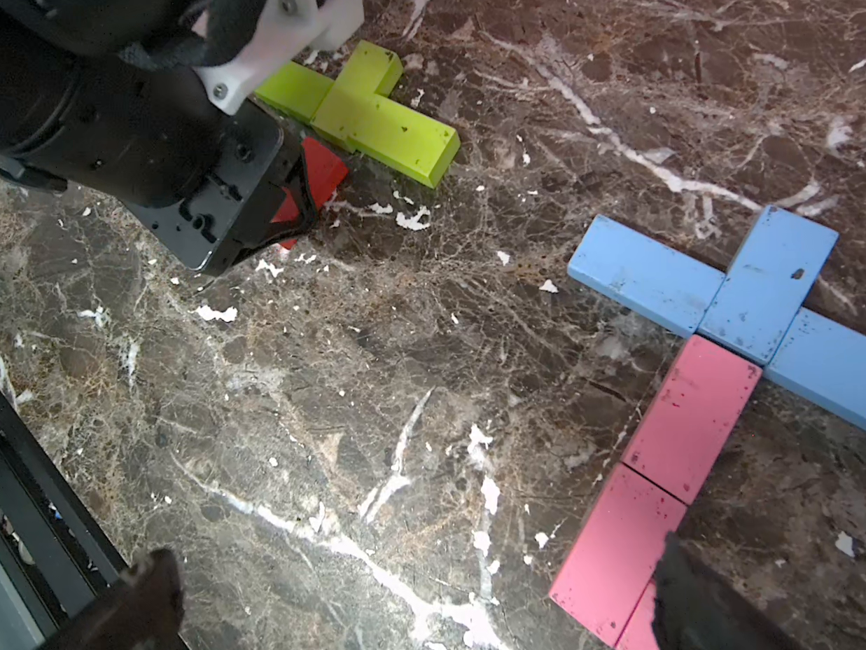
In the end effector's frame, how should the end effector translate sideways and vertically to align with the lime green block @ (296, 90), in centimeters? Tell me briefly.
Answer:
Shift 7.8 centimeters to the left and 6.6 centimeters up.
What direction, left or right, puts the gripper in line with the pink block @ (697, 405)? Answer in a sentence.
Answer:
The lateral correction needed for the pink block @ (697, 405) is to the right.
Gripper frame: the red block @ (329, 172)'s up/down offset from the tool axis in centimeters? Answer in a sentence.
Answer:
Seen from the wrist camera, the red block @ (329, 172) sits off the gripper axis vertically, at 2.5 centimeters up.
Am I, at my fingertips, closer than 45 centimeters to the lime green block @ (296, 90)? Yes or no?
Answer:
yes
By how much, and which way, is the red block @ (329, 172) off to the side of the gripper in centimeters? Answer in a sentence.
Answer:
Compared with the fingertips, the red block @ (329, 172) sits off to the side by 5.3 centimeters to the left.
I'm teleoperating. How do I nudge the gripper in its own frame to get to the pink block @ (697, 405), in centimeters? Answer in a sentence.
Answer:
It's 11.7 centimeters to the right, 3.6 centimeters down and 9.6 centimeters forward in the gripper's frame.
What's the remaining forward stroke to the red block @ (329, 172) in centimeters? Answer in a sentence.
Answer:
Along the tool axis, the red block @ (329, 172) sits beyond the tool tip by 22.7 centimeters.
